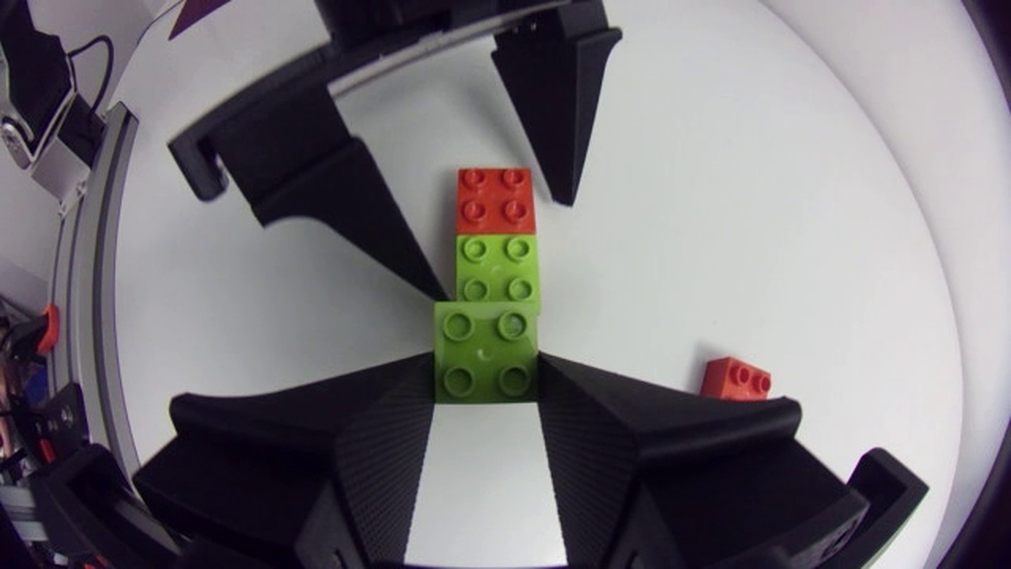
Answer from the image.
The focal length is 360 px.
### Verify: width of the green brick at pixel (485, 331) > 2.8 in?
no

### please estimate depth for the green brick at pixel (485, 331)
In inches, please. Leave out the unit.
4.1

